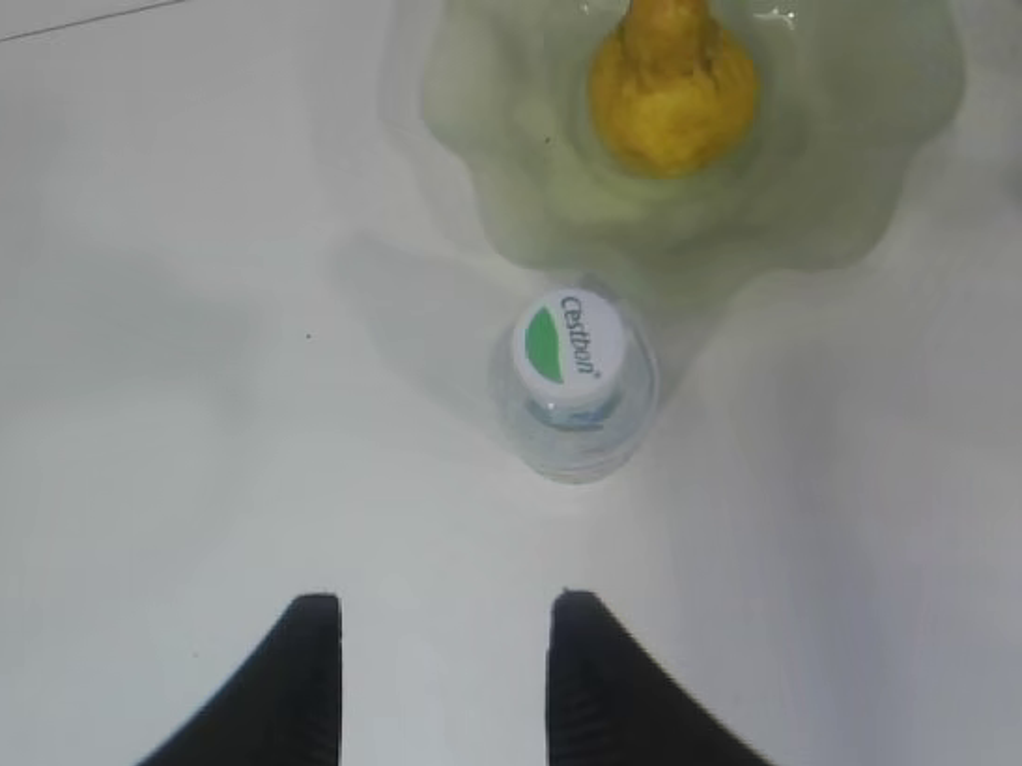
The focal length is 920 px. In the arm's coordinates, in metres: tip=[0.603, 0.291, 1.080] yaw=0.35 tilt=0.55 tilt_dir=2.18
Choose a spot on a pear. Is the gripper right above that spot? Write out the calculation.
Pear: at (675, 83)
Where the gripper would land: (535, 594)
Offset right in the image: about 0.060 m
Offset up in the image: about 0.206 m
Image right, in the arm's axes = (cos(yaw), sin(yaw)) = (cos(0.35), sin(0.35)) = (0.939, 0.343)
Image up, in the arm's axes = (-sin(yaw), cos(yaw)) = (-0.343, 0.939)
Move = offset right * image right + offset up * image up = 0.060 * (0.939, 0.343) + 0.206 * (-0.343, 0.939) = (-0.014, 0.214) m
Goal = tip + move = (0.603, 0.291) + (-0.014, 0.214) = (0.589, 0.505) m
Length of the move = sqrt((-0.014)^2 + 0.214^2) = 0.214 m
Lined up (within 0.02 m)? 0.214 >= 0.02, so no
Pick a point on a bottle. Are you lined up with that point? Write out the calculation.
Bottle: at (576, 383)
Where the gripper would land: (535, 594)
Offset right in the image: about 0.018 m
Offset up in the image: about 0.061 m
Image right, in the arm's axes = (cos(yaw), sin(yaw)) = (cos(0.35), sin(0.35)) = (0.939, 0.343)
Image up, in the arm's axes = (-sin(yaw), cos(yaw)) = (-0.343, 0.939)
Move = offset right * image right + offset up * image up = 0.018 * (0.939, 0.343) + 0.061 * (-0.343, 0.939) = (-0.004, 0.063) m
Goal = tip + move = (0.603, 0.291) + (-0.004, 0.063) = (0.599, 0.354) m
Length of the move = sqrt((-0.004)^2 + 0.063^2) = 0.063 m
Lined up (within 0.02 m)? 0.063 >= 0.02, so no
